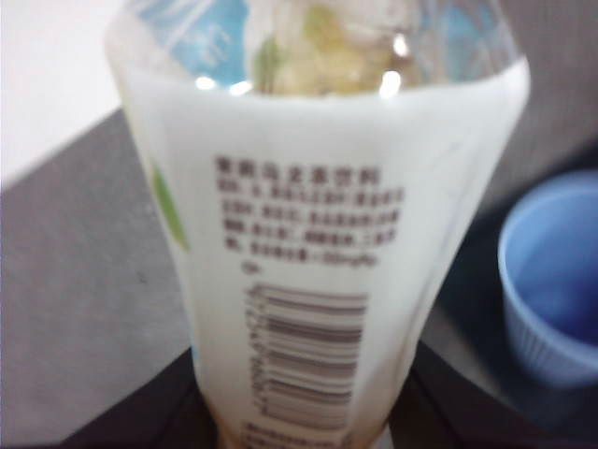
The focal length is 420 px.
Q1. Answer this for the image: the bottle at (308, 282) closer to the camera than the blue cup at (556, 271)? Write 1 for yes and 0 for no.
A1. 1

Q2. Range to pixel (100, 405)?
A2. 34.3 cm.

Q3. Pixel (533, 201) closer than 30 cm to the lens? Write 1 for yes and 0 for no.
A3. 1

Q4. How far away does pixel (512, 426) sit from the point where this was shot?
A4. 7.0 cm.

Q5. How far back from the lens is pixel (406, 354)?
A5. 9.3 cm.

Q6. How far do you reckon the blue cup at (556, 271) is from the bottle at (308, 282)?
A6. 23.7 cm.

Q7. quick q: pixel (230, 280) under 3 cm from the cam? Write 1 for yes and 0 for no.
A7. 0

